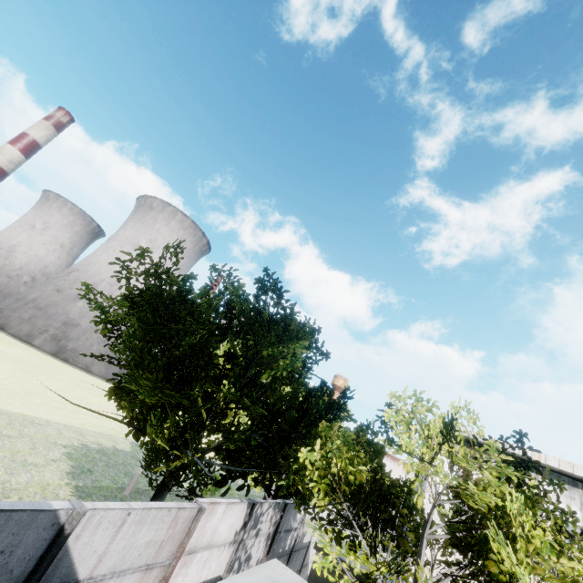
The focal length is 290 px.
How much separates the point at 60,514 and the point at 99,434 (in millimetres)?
23786

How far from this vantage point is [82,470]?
49.0 feet

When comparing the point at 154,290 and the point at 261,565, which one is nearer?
the point at 261,565

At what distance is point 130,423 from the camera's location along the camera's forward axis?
8688mm

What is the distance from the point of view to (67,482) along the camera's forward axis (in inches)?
513

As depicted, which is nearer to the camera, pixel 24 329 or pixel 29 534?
pixel 29 534

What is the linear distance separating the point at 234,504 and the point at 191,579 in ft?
5.07

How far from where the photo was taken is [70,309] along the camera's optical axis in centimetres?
6056

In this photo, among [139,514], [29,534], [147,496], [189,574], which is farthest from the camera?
[147,496]

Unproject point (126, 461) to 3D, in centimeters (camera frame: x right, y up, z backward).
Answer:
(-1109, -1139, -1955)

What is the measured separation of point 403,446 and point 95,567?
5.85 metres

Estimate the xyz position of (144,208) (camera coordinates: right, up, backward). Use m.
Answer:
(-39.55, 22.41, -78.38)

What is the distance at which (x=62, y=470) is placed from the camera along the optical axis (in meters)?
13.9

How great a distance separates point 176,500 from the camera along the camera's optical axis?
17.3 m

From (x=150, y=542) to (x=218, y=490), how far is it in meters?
5.57

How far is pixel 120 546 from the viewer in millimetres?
4395

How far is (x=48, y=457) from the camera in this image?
1444 cm

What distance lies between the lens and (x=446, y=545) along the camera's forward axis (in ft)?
24.9

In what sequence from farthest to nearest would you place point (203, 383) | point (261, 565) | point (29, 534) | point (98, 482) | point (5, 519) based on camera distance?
point (98, 482) > point (203, 383) > point (261, 565) > point (29, 534) > point (5, 519)

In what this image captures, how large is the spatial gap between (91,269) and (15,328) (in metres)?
18.6

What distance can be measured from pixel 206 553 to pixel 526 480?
1680 cm

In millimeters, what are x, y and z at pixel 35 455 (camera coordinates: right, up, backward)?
(-12316, -7853, -14000)

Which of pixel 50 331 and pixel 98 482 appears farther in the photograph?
pixel 50 331
